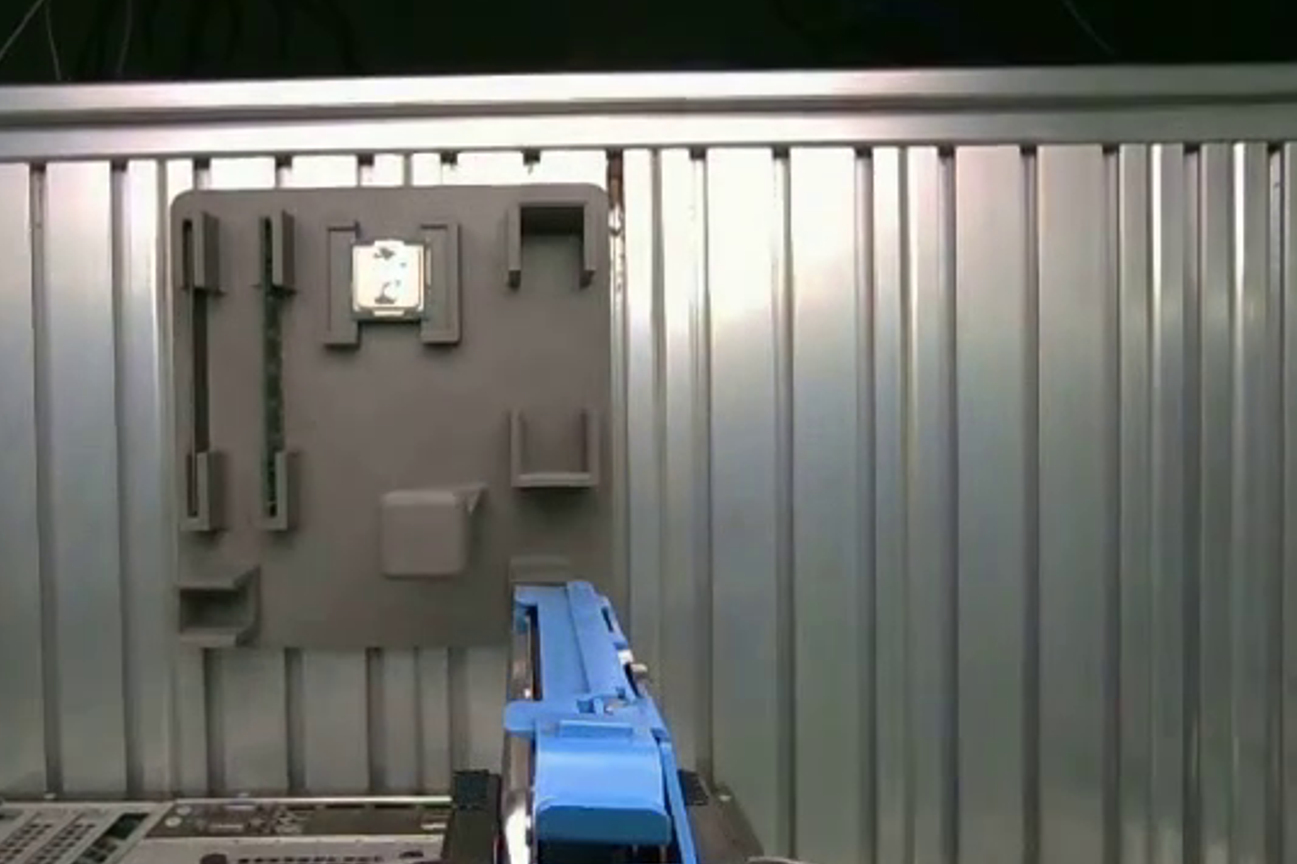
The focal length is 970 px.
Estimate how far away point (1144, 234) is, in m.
0.460
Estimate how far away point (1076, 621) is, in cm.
46.4
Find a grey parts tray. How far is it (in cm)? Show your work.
Position in the image: (392, 354)
Edge pixels: (389, 191), (401, 646)
Apparent size = √((401 - 389)² + (646 - 191)²) = 455 px
Real size ≈ 21.5 cm
Depth = focal length · real size / apparent size = 970 · 21.5 / 455 = 45.8 cm
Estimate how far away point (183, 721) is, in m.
0.468
